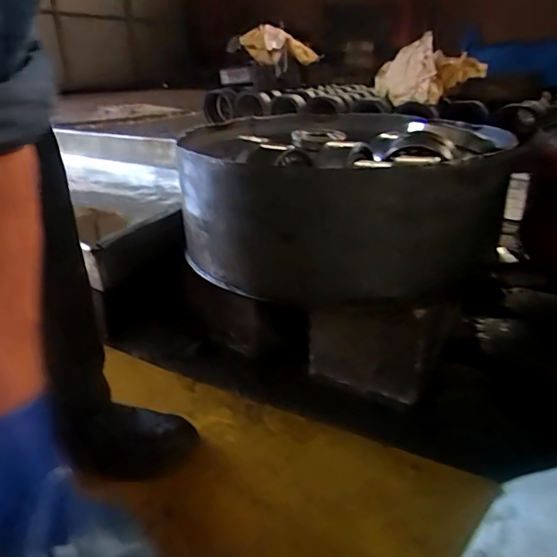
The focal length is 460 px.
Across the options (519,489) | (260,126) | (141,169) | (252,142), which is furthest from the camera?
(141,169)

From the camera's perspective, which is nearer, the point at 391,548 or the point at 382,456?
the point at 391,548

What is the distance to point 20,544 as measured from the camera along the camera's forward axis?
11.29 inches

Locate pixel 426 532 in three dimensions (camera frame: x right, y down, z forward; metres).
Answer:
(0.175, 0.300, 0.537)

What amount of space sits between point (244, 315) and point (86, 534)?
1.701ft

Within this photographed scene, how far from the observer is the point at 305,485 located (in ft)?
2.03

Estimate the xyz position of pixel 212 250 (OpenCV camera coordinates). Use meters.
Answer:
(-0.103, -0.044, 0.709)

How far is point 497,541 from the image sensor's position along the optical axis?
414mm

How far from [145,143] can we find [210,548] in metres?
1.54

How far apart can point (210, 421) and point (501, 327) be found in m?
0.57

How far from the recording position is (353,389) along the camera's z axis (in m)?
0.77

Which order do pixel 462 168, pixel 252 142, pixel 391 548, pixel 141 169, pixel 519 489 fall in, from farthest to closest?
pixel 141 169
pixel 252 142
pixel 462 168
pixel 391 548
pixel 519 489

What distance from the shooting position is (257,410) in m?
0.74

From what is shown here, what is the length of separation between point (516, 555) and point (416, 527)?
0.17 metres

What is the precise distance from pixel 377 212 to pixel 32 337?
0.44 meters

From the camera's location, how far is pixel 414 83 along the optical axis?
2.46 m

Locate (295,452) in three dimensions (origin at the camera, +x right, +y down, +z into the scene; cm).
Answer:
(2.4, 25.5, 66.6)

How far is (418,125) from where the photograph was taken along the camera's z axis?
83.4 centimetres

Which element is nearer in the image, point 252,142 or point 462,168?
point 462,168

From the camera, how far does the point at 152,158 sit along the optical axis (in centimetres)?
175.4

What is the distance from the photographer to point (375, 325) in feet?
2.24

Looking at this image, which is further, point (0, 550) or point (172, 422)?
point (172, 422)

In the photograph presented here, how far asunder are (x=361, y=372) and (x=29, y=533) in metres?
0.54
